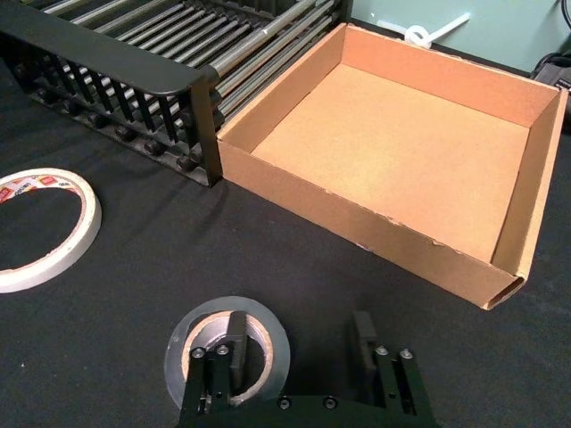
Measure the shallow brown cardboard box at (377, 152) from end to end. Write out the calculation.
True span ≈ 20.1 cm
Endpoints: (243, 109), (544, 206)
Apparent span = sqrt((544 - 243)^2 + (206 - 109)^2) = 316 px
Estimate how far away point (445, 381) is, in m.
0.182
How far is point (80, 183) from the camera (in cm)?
24.7
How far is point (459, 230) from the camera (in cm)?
24.1
